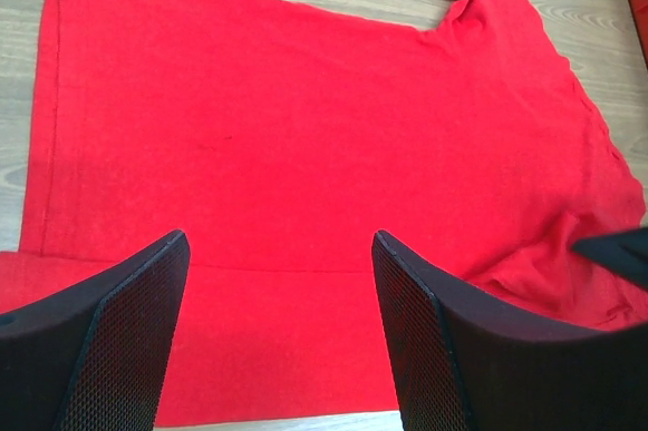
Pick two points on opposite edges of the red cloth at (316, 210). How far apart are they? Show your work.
True span ≈ 36.3 cm
Opposite edges: (314, 8), (320, 413)
Span in the image = √((320 − 314)² + (413 − 8)²) = 405 px
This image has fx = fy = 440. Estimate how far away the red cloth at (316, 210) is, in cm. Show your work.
Depth = focal length × true span / span in the image = 440 × 36.3 / 405 = 39.4 cm
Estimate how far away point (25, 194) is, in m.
0.31
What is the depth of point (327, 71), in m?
0.42
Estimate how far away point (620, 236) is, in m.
0.37
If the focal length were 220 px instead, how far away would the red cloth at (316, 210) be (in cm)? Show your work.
Depth = focal length × true span / span in the image = 220 × 36.3 / 405 = 19.7 cm
